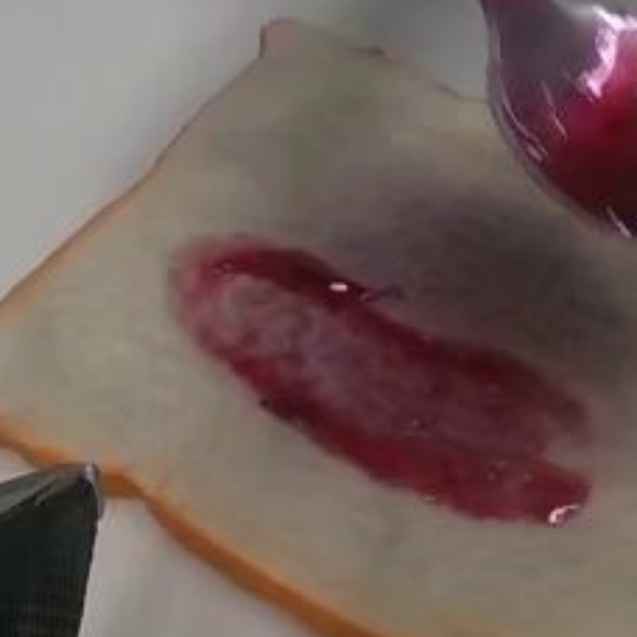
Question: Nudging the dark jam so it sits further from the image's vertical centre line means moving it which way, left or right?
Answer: Right

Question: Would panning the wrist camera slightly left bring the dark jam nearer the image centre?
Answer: No

